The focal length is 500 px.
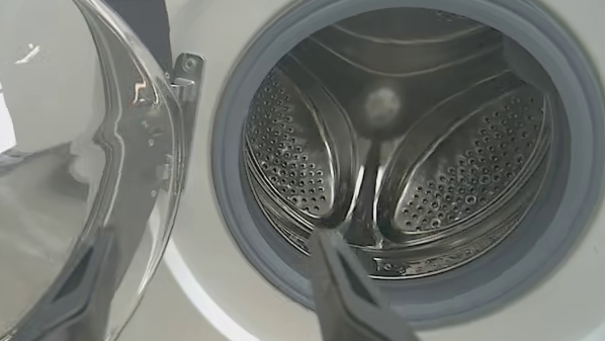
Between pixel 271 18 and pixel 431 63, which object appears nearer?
pixel 271 18

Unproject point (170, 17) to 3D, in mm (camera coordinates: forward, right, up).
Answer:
(438, -119, 139)

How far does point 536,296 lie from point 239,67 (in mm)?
343

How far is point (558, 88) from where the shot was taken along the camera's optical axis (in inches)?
16.99

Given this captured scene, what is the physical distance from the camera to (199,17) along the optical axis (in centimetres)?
44.9

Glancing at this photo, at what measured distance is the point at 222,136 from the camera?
1.593 feet

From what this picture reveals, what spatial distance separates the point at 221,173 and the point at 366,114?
0.34 meters

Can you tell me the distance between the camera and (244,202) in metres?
0.51

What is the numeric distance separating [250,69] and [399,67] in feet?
1.07

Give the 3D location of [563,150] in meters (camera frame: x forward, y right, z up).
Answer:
(0.449, 0.210, 0.016)

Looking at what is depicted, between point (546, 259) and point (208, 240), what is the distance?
0.31 m

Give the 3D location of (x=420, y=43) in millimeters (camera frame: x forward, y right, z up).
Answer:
(705, 154, 171)

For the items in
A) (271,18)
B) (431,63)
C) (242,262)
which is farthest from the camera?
(431,63)

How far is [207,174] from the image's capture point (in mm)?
502

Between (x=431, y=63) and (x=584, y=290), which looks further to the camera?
(x=431, y=63)

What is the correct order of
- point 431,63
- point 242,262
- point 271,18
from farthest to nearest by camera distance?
point 431,63, point 242,262, point 271,18

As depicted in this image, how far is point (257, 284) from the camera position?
1.758 feet

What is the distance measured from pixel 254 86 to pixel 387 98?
34.4 cm

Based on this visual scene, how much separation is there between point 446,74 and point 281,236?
362 mm

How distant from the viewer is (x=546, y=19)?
0.42 metres

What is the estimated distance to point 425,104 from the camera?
766mm

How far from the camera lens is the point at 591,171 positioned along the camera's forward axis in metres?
0.45

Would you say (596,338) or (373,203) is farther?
(373,203)
